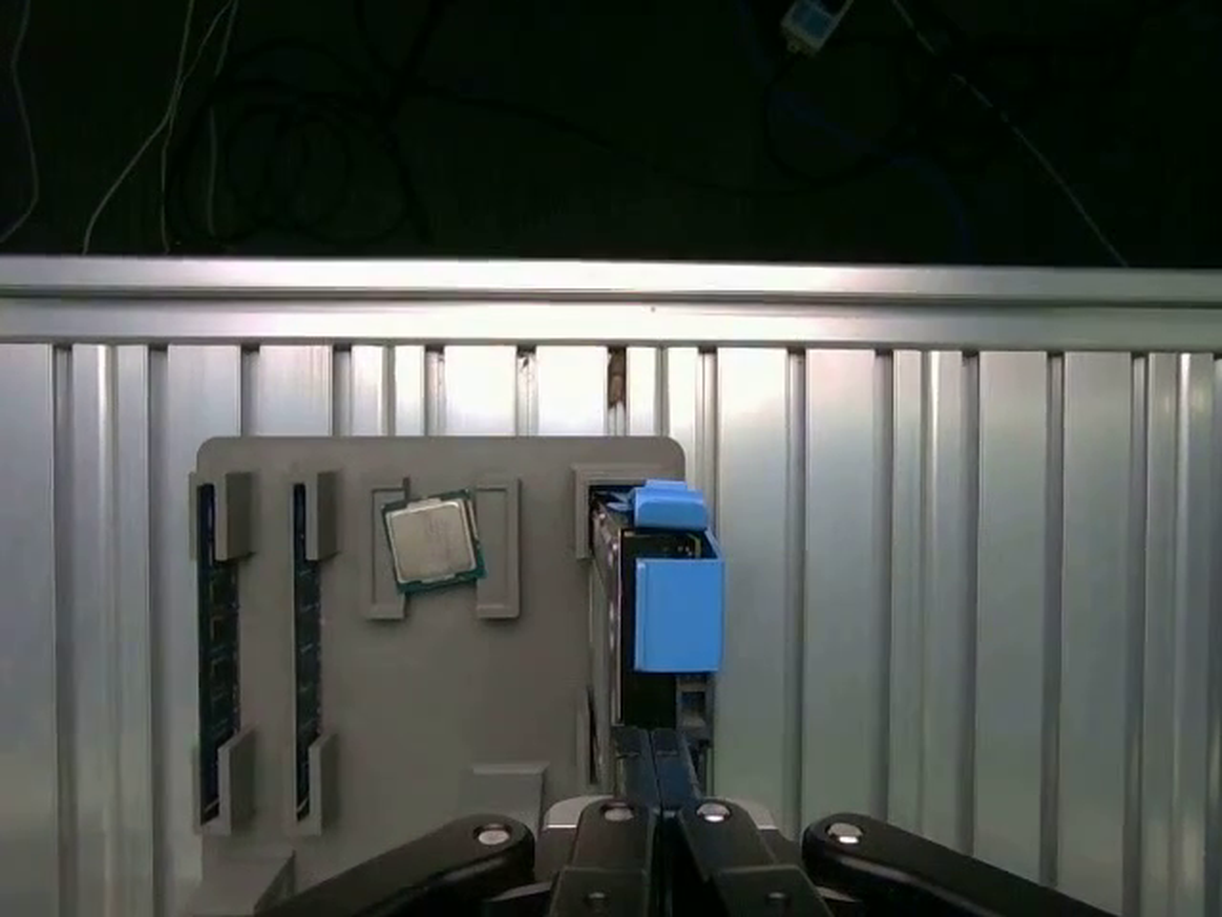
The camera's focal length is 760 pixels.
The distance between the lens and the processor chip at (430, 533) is 31.0 centimeters.
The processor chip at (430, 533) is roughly 3.6 centimeters across.
